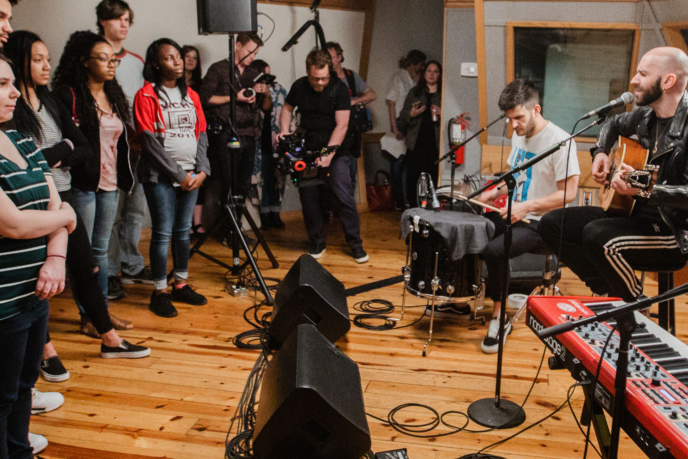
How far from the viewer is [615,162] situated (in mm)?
3504

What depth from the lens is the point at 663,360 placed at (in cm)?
174

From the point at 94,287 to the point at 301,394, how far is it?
1644 mm

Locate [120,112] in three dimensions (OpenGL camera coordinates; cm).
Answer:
(-133, 73, -383)

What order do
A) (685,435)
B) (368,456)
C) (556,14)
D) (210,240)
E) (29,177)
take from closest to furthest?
(685,435)
(29,177)
(368,456)
(556,14)
(210,240)

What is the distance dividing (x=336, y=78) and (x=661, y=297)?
13.8ft

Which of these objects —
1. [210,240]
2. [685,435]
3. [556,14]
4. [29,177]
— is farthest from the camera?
[210,240]

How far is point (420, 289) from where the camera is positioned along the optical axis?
11.8 ft

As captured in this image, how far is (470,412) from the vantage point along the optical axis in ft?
9.54

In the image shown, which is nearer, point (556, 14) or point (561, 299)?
point (561, 299)

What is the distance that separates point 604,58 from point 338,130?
7.60 ft

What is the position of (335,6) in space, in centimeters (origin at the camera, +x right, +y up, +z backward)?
(-8, 253, -678)

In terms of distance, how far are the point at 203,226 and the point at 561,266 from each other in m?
3.11

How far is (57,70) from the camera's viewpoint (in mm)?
3754

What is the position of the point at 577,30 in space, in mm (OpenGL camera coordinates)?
(1954, 1654, -4805)

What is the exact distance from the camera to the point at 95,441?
280cm

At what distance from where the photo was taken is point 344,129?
5.04 m

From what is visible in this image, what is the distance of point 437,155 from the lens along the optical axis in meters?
6.38

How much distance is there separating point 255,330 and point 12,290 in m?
1.99

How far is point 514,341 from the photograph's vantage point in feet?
12.3

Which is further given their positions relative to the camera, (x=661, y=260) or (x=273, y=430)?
(x=661, y=260)

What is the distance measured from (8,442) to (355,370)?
4.19 feet
